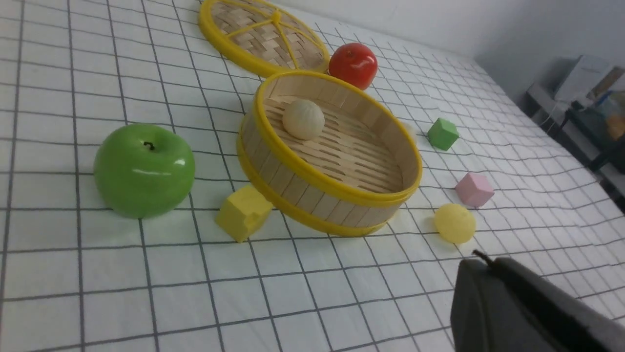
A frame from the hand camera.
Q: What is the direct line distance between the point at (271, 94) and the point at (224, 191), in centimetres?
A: Just about 15.7 cm.
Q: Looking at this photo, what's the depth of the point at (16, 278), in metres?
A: About 0.306 m from the camera.
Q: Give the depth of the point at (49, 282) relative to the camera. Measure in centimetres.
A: Around 31.5 cm.
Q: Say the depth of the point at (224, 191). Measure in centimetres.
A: 45.5 cm, roughly.
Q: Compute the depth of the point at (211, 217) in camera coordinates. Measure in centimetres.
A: Roughly 42.4 cm.
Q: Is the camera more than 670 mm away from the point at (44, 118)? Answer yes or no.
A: No.
